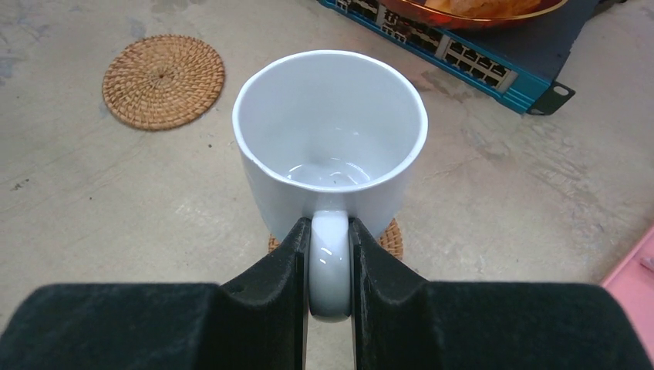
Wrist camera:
### If you had to point to where the round cork coaster at (164, 76) isn't, would you point right or left of centre?
right

### For the slowest grab of the pink tray at (628, 283), should the gripper parked at the left or right edge of the picture be used?
left

